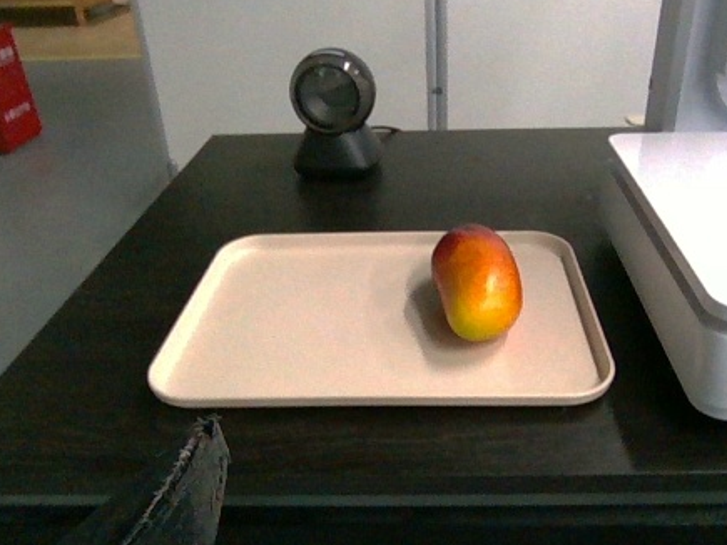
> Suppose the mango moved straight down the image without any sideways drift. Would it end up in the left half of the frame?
no
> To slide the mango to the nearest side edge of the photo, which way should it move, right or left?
right
